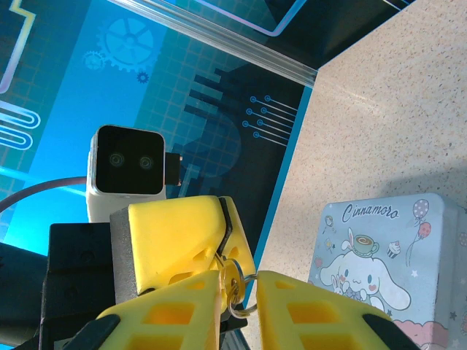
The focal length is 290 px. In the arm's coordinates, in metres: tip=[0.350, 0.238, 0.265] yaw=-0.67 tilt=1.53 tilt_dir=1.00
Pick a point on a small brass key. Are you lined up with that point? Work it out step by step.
Small brass key: pixel (232, 275)
Spot straight below the gripper: right of the picture
Gap right in the picture ≈ -0.007 m
Gap up in the picture ≈ 0.009 m
Picture right, in the arm's axes = (cos(yaw), sin(yaw)) = (cos(-0.67), sin(-0.67)) = (0.784, -0.621)
Picture up, in the arm's axes = (-sin(yaw), cos(yaw)) = (0.621, 0.784)
Move = gap right × picture right + gap up × picture up = -0.007 × (0.784, -0.621) + 0.009 × (0.621, 0.784) = (0.000, 0.011) m
New position = tip + move = (0.350, 0.238) + (0.000, 0.011) = (0.350, 0.249) m
Length of the move = √(0.000² + 0.011²) = 0.011 m
Lined up (within 0.02 m)? 0.011 < 0.02, so yes
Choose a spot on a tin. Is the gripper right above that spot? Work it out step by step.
Tin: pixel (390, 266)
Spot straight below the gripper: right of the picture
Gap right in the picture ≈ -0.061 m
Gap up in the picture ≈ 0.114 m
Picture right, in the arm's axes = (cos(yaw), sin(yaw)) = (cos(-0.67), sin(-0.67)) = (0.784, -0.621)
Picture up, in the arm's axes = (-sin(yaw), cos(yaw)) = (0.621, 0.784)
Move = gap right × picture right + gap up × picture up = -0.061 × (0.784, -0.621) + 0.114 × (0.621, 0.784) = (0.023, 0.127) m
New position = tip + move = (0.350, 0.238) + (0.023, 0.127) = (0.373, 0.365) m
Length of the move = √(0.023² + 0.127²) = 0.129 m
Lined up (within 0.02 m)? 0.129 ≥ 0.02, so no
